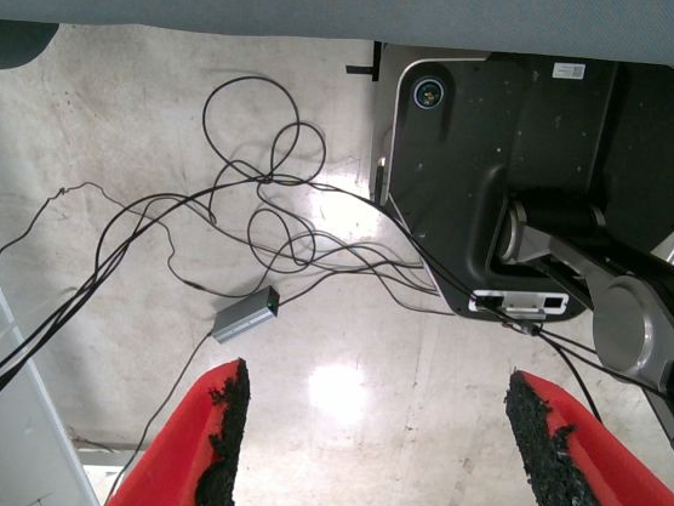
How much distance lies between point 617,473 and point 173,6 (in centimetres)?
21.6

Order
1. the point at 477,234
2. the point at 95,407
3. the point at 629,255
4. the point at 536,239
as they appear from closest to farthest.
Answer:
1. the point at 629,255
2. the point at 536,239
3. the point at 477,234
4. the point at 95,407

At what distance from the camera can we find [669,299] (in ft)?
1.58

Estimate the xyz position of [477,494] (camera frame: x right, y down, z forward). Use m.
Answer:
(0.625, 1.078, 2.055)

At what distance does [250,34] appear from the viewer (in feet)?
0.67

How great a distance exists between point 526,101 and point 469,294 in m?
0.39

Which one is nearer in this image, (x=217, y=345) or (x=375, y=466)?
(x=217, y=345)

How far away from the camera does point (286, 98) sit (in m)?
1.08

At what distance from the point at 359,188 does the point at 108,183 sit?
24.98 inches

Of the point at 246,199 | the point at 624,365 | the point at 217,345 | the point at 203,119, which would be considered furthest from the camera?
the point at 217,345

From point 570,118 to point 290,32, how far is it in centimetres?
80.2

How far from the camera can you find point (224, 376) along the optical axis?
3.52 inches

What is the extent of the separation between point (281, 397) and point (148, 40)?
3.889 feet

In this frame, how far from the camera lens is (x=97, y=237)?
127.7 centimetres

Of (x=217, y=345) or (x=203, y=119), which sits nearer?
(x=203, y=119)

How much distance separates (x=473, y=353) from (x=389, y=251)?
509 millimetres

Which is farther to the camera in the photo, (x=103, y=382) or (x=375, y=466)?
(x=375, y=466)

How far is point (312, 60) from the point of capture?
1.03 metres

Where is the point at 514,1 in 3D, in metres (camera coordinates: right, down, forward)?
(0.074, -0.105, 0.199)

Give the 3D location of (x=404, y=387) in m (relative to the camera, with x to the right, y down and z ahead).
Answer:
(0.236, 0.474, 1.643)

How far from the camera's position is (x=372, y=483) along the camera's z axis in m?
1.99

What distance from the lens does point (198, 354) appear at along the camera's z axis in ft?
5.06

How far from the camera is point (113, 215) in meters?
1.24
